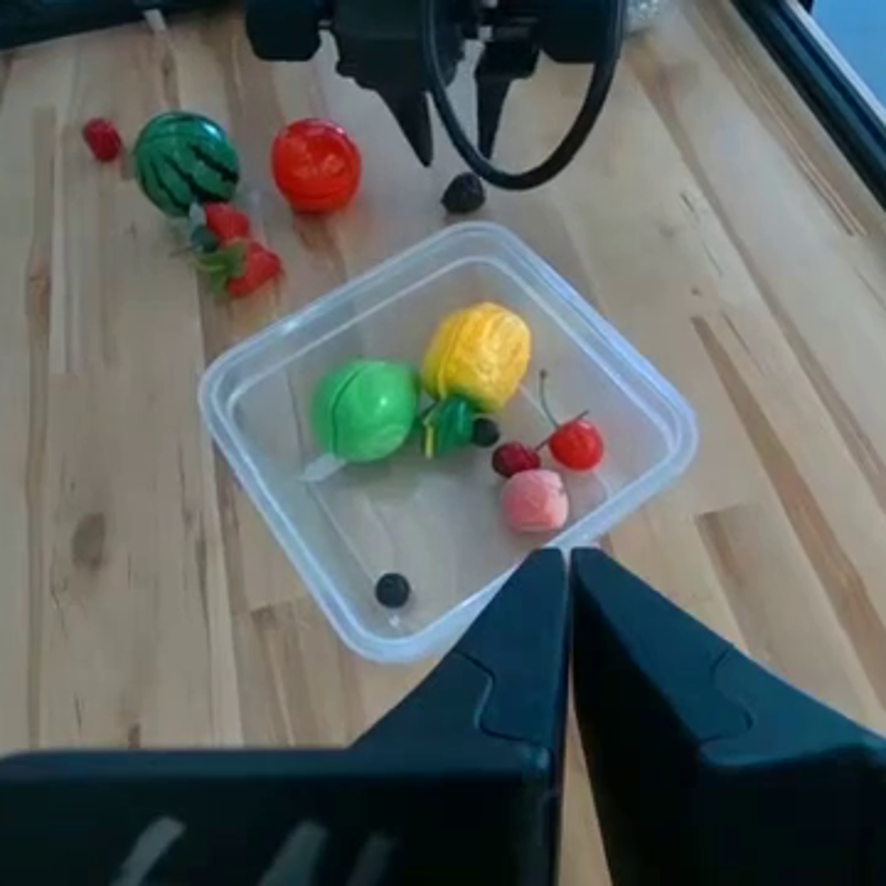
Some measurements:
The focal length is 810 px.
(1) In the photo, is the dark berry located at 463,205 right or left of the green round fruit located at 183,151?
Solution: right
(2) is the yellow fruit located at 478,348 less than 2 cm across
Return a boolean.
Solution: false
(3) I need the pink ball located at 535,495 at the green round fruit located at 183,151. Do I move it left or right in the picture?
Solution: left
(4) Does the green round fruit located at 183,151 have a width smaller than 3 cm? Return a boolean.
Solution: false
